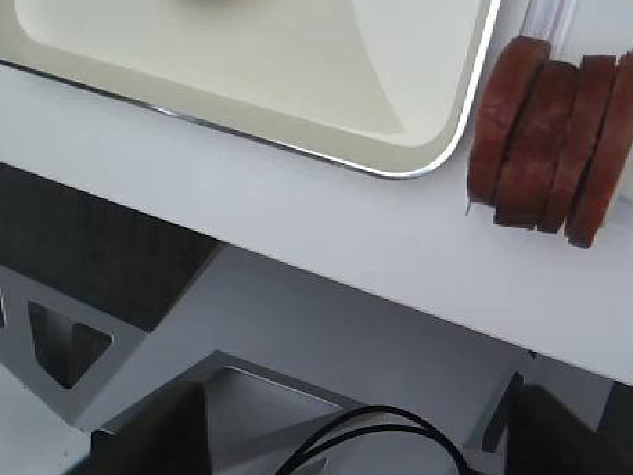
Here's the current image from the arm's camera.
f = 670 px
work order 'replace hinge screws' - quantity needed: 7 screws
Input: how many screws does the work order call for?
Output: it calls for 7 screws.
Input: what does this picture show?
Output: it's a close view of a white surface holding a pale tray and some reddish-brown round slices, with grey and black equipment below it.
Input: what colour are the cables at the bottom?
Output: black
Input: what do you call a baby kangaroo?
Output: a joey
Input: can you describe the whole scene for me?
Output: a shallow cream tray with a dark rim sits on a white surface, next to a row of reddish-brown round slices standing on edge. below the edge of the surface there are grey and black parts, including a panel with a cutout. black cables loop across the bottom, between two dark blurry shapes at the edge of the view.
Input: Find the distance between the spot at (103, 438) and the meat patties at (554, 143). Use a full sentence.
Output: Taking depth into account, the spot at (103, 438) and the meat patties at (554, 143) are 27.7 centimetres apart.
